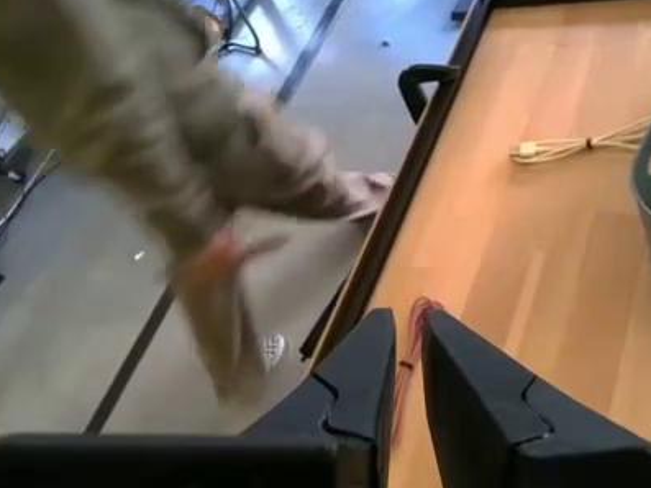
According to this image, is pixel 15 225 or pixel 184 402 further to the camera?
pixel 15 225

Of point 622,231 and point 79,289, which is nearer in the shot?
point 622,231

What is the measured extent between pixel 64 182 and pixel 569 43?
8.598 ft

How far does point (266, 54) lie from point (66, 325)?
1.489 metres

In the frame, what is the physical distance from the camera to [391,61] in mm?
2109

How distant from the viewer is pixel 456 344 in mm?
85

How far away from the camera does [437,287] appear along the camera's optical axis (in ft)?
1.737

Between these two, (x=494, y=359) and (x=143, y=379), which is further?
(x=143, y=379)

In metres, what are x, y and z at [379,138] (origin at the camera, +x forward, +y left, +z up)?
(1.900, -0.197, 0.381)

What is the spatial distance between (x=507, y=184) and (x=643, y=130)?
145 mm

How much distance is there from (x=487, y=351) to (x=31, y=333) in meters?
2.437

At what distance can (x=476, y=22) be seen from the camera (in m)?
0.704

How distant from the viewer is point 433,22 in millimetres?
2129

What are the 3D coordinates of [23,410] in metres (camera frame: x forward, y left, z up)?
(1.965, 1.085, -0.600)

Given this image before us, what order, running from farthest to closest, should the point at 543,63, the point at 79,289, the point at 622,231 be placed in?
the point at 79,289 → the point at 543,63 → the point at 622,231

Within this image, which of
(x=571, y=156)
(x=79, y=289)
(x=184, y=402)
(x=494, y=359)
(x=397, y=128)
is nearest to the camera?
(x=494, y=359)

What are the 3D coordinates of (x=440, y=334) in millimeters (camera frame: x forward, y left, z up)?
(89, -20, -15)

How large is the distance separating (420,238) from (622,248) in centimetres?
19.7

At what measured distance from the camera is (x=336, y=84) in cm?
218.3

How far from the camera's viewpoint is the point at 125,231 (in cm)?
226.9

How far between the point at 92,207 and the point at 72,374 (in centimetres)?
84.7

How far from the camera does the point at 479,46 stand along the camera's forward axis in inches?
27.26

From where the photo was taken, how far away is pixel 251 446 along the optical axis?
36mm
